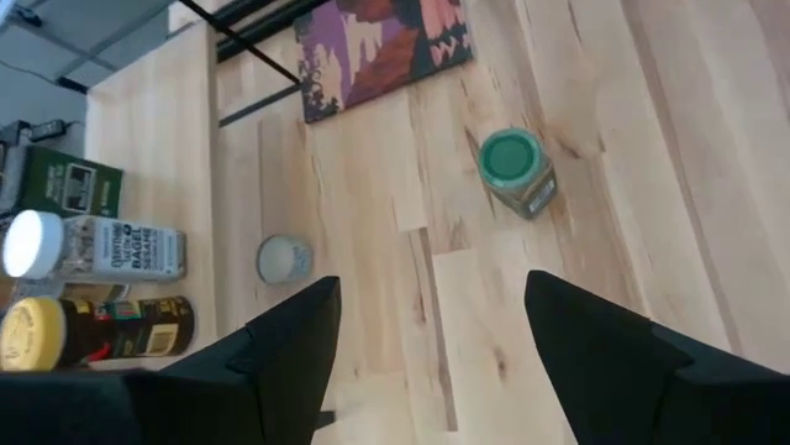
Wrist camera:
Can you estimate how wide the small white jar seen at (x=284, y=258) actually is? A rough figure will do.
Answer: 0.07 m
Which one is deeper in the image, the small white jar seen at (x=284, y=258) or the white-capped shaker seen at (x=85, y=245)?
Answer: the small white jar
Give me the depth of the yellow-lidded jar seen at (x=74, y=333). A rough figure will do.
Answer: 0.25 m
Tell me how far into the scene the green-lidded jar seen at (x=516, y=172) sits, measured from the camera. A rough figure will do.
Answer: 0.27 m
